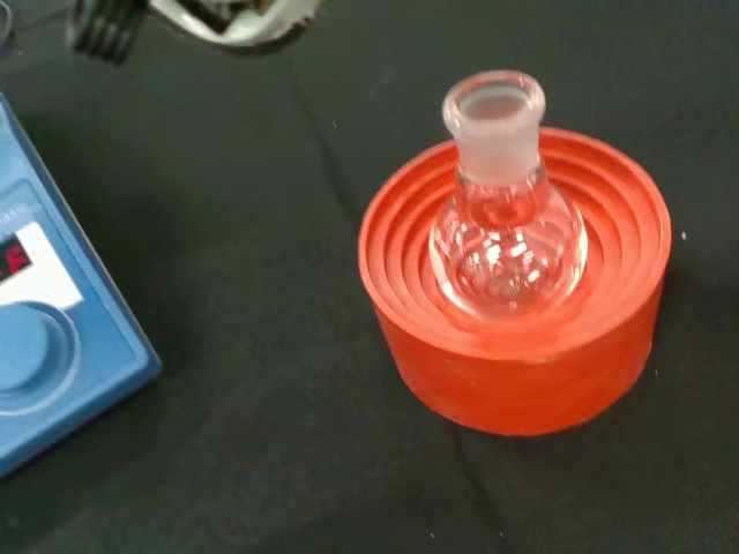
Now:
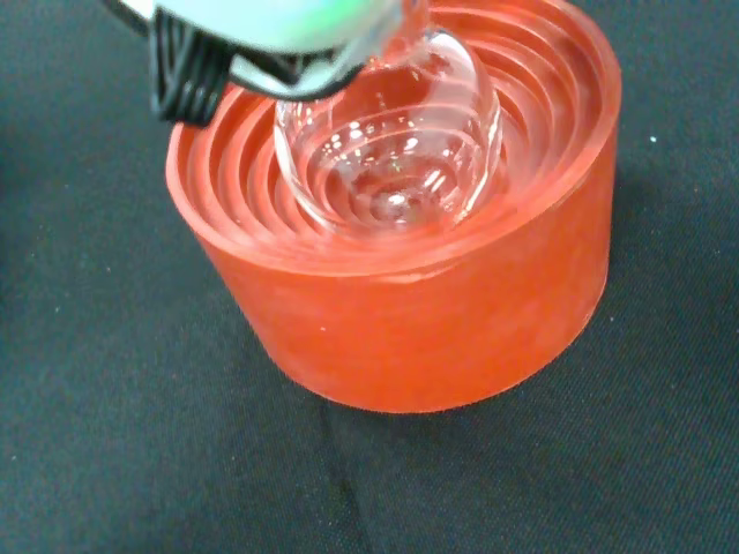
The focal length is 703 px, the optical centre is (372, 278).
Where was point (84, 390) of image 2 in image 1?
[277, 410]
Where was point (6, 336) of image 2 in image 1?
[207, 367]
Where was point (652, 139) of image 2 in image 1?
[683, 235]
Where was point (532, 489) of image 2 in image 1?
[605, 489]
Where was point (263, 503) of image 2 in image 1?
[421, 494]
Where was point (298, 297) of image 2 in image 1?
[461, 366]
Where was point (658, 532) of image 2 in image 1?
[687, 518]
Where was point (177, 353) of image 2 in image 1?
[341, 385]
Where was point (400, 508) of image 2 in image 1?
[516, 499]
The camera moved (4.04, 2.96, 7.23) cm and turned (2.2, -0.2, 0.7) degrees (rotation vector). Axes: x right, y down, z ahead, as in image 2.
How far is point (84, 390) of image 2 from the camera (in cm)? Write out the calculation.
In image 1: (277, 410)
Lens distortion: small
Without the rotation = (277, 410) rotated by (-2.2, 0.2, -0.7) degrees = (281, 439)
Parallax in x = 281 − 84 = 197 px
Pixels from centre = 281 − 372 = -91 px
Depth = (focal length × move right − pixels from centre × move ahead) / parallax = (703 × 4.04 − (-91) × 7.23) / 197 = (2840.12 − (-657.93)) / 197 = 3498.05 / 197 = 17.8 cm
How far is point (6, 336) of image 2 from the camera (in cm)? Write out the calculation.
In image 1: (207, 367)
Lens distortion: small
Without the rotation = (207, 367) rotated by (-2.2, 0.2, -0.7) degrees = (210, 396)
Parallax in x = 210 − 6 = 204 px
Pixels from centre = 210 − 372 = -162 px
Depth = (focal length × move right − pixels from centre × move ahead) / parallax = (703 × 4.04 − (-162) × 7.23) / 204 = (2840.12 − (-1171.26)) / 204 = 4011.38 / 204 = 19.7 cm
